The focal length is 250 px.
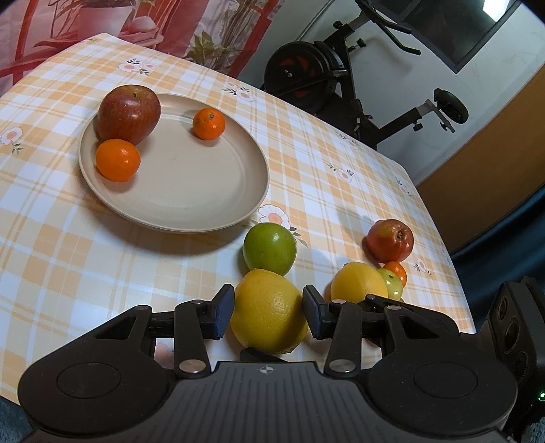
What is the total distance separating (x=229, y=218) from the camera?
8.70 inches

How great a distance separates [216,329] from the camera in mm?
98

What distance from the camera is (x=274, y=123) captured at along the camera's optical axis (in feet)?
1.327

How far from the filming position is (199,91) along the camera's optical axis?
0.351 metres

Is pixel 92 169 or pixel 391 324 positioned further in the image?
pixel 92 169

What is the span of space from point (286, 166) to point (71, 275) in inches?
11.60

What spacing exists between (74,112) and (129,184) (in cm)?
13.9

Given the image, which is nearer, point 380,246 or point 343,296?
point 343,296

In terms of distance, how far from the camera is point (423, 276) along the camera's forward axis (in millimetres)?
388

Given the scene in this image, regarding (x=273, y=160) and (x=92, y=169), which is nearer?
(x=92, y=169)

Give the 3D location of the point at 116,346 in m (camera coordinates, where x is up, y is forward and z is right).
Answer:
(-0.035, 0.062, -0.046)

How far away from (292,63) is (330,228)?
1334 mm

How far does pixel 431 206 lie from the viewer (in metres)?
0.849

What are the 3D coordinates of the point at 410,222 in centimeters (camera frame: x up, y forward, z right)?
(1.8, 47.6, 30.3)

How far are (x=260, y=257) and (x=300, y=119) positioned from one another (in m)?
0.376

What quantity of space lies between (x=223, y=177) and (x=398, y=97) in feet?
4.750

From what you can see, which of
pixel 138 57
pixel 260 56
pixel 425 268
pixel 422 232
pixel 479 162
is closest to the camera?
pixel 138 57

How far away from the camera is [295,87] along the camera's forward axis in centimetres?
129.4

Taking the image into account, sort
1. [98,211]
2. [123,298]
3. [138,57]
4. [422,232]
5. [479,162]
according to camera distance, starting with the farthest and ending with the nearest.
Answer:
[479,162]
[422,232]
[138,57]
[98,211]
[123,298]

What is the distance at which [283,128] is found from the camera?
1.348 ft

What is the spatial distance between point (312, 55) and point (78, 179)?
54.97 inches

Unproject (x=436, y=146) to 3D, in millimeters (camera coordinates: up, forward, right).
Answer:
(495, 1185, 988)

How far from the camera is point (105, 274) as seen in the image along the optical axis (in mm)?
158
